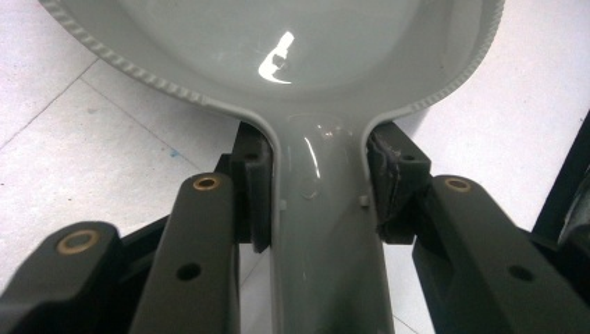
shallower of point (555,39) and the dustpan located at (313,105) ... dustpan located at (313,105)
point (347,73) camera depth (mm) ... 123
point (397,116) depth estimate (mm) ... 98
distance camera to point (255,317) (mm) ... 112
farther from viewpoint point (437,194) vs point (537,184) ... point (537,184)
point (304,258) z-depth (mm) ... 82
